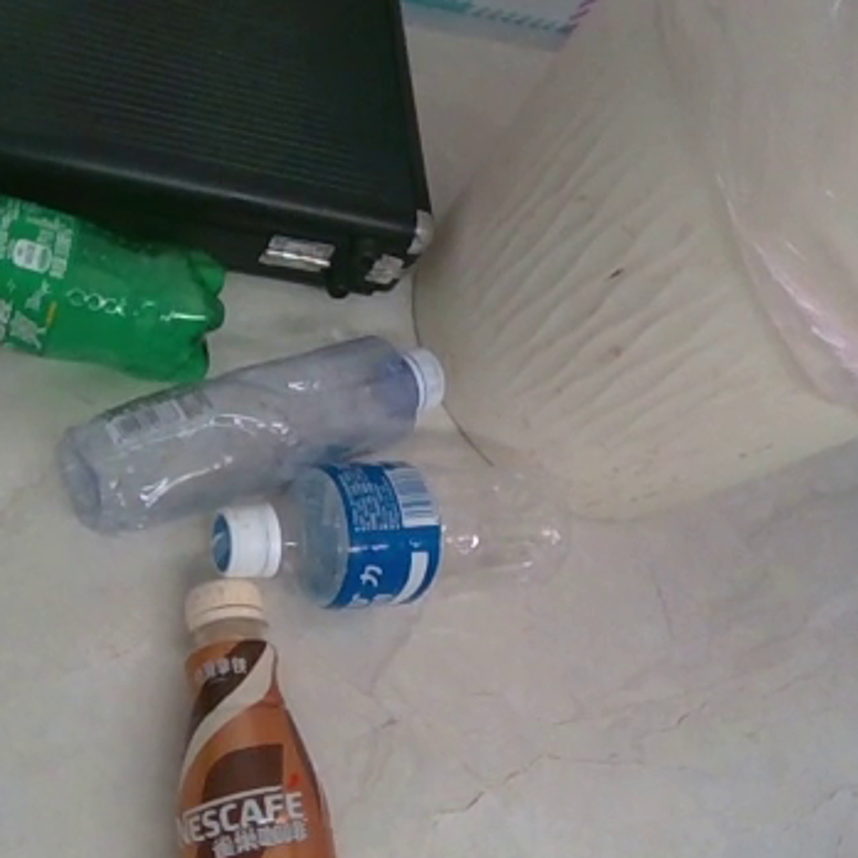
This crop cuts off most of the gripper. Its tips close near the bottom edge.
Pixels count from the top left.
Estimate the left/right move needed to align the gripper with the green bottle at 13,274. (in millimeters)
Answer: Left by 153 mm.
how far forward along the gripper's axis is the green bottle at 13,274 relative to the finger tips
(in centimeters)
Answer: About 30.5 cm.
